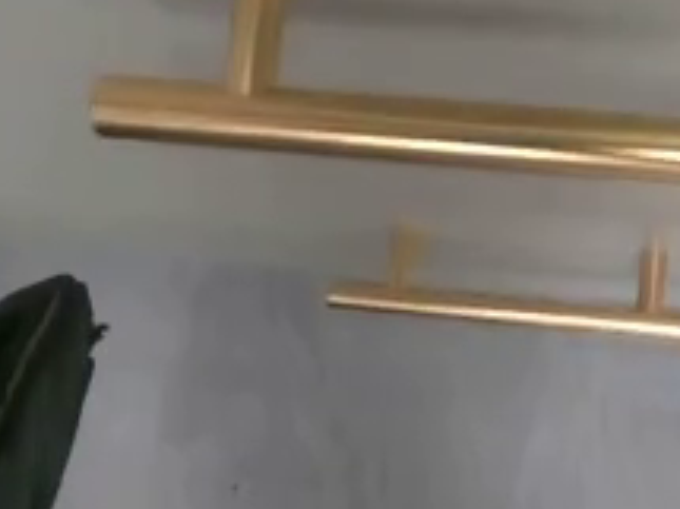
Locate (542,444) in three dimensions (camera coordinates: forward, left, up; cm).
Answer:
(53.9, -10.8, -10.1)

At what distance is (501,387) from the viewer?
545 millimetres

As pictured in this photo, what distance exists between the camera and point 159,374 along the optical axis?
0.599 meters

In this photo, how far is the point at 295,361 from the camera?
1.880 feet

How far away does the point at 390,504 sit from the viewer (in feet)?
1.828

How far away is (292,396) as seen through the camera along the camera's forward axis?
0.574 meters

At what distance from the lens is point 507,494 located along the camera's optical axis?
542 millimetres

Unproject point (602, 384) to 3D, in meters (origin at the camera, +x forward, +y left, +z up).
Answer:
(0.534, -0.139, -0.068)

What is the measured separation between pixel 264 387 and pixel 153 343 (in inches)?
2.84

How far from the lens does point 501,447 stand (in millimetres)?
544

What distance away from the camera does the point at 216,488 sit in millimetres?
586

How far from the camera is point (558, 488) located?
0.536m

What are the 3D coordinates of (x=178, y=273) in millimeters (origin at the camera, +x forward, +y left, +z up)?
(597, 90, -11)
